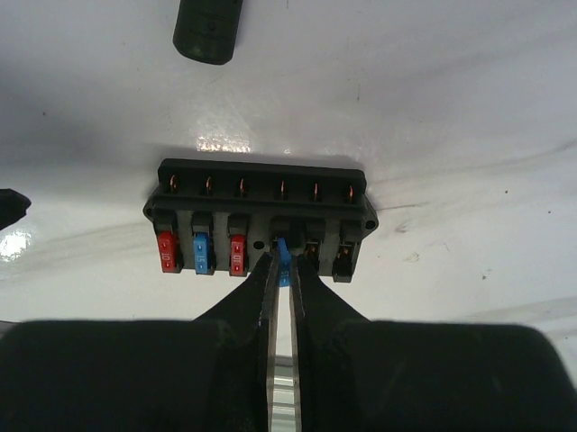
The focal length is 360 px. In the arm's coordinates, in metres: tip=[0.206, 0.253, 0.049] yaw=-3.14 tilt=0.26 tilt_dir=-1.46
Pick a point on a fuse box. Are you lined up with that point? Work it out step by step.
Fuse box: at (262, 216)
Spot straight below the gripper: (278, 249)
Offset right in the picture ≈ -0.007 m
Offset up in the picture ≈ 0.015 m
Picture right, in the arm's axes = (cos(yaw), sin(yaw)) = (cos(-3.14), sin(-3.14)) = (-1.000, -0.002)
Picture up, in the arm's axes = (-sin(yaw), cos(yaw)) = (0.002, -1.000)
Move = offset right × picture right + offset up × picture up = -0.007 × (-1.000, -0.002) + 0.015 × (0.002, -1.000) = (0.007, -0.015) m
New position = tip + move = (0.206, 0.253) + (0.007, -0.015) = (0.213, 0.238) m
Distance to move = √(0.007² + (-0.015)²) = 0.017 m
Lined up (within 0.02 m)? 0.017 < 0.02, so yes
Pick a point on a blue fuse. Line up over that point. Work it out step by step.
Blue fuse: at (282, 256)
Spot straight below the gripper: (278, 249)
Offset right in the picture ≈ 0.003 m
Offset up in the picture ≈ 0.009 m
Picture right, in the arm's axes = (cos(yaw), sin(yaw)) = (cos(-3.14), sin(-3.14)) = (-1.000, -0.002)
Picture up, in the arm's axes = (-sin(yaw), cos(yaw)) = (0.002, -1.000)
Move = offset right × picture right + offset up × picture up = 0.003 × (-1.000, -0.002) + 0.009 × (0.002, -1.000) = (-0.003, -0.009) m
New position = tip + move = (0.206, 0.253) + (-0.003, -0.009) = (0.203, 0.244) m
Distance to move = √((-0.003)² + (-0.009)²) = 0.009 m
Lined up before the move (within 0.02 m)? 0.009 < 0.02, so yes
